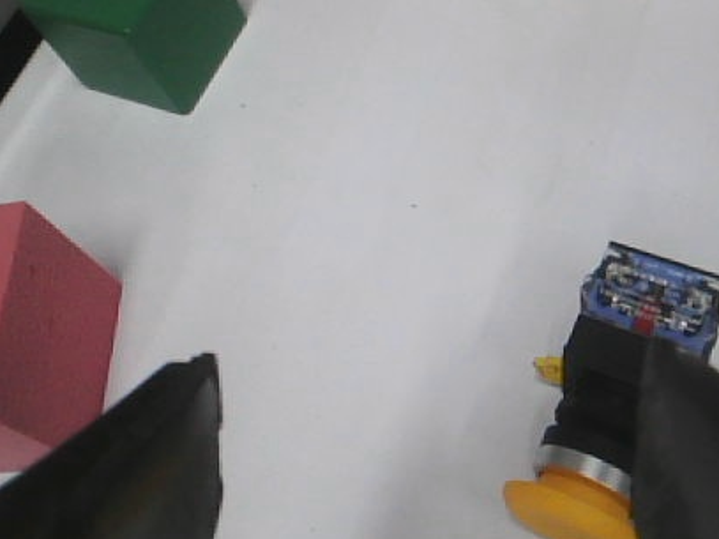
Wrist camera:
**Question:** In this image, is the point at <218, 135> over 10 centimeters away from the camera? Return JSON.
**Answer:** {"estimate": true}

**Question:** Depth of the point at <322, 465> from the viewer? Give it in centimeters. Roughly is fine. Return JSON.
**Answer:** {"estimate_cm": 26}

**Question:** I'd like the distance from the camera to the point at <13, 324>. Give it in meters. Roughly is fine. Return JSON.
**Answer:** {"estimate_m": 0.24}

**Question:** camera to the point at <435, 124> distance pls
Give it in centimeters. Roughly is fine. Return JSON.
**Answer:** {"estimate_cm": 29}

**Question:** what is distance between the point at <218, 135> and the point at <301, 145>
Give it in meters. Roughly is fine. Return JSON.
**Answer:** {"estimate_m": 0.03}

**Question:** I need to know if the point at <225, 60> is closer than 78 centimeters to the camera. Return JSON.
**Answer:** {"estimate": true}

